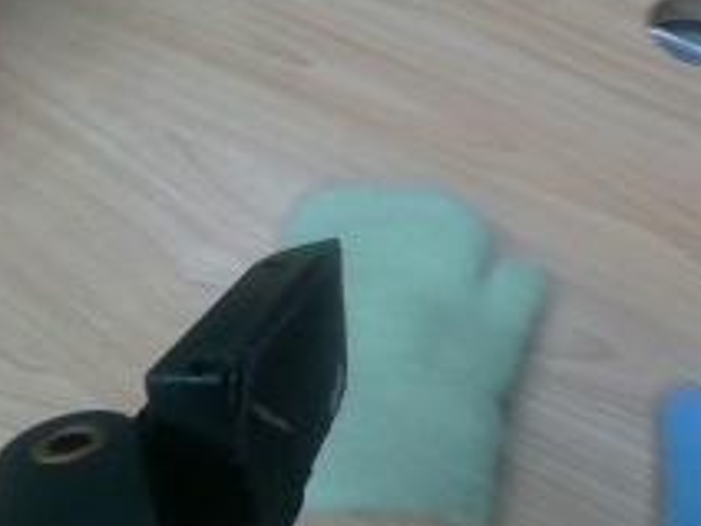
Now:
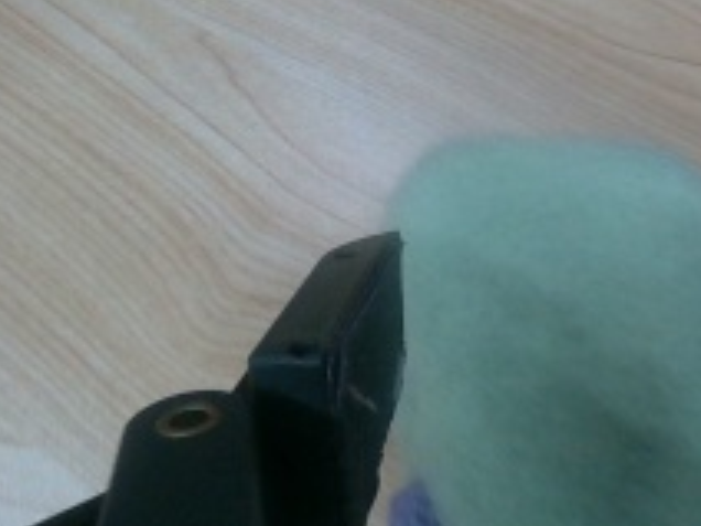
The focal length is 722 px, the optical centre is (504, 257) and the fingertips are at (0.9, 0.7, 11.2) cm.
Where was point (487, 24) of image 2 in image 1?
[352, 125]
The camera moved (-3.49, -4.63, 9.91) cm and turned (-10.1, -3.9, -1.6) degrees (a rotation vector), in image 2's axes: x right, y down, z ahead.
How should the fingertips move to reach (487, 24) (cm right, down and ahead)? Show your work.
Same point in image 1: (352, 125)
Lens distortion: small
Corrected for the turn = (352, 125) rotated by (10.1, 3.9, 1.6) degrees = (402, -14)
Shift in x = 402 - 487 = -85 px
Pixels from centre = 402 - 504 = -102 px
Depth = (focal length × move right - pixels from centre × move ahead) / shift = (722 × (-3.49) - (-102) × 9.91) / (-85) = (-2519.78 - (-1010.82)) / (-85) = -1508.96 / (-85) = 17.8 cm
Right of the camera = (x - centre x) × depth / focal length = (487 - 504) × 17.8 / 722 = -0.4 cm
Down from the camera = (y - centre y) × depth / focal length = (24 - 257) × 17.8 / 722 = -5.7 cm
From the fingertips = (right, down, depth) - fingertips = (-0.4, -5.7, 17.8) - (0.9, 0.7, 11.2) = (-1.3, -6.4, 6.6) cm
Between the fingers? no
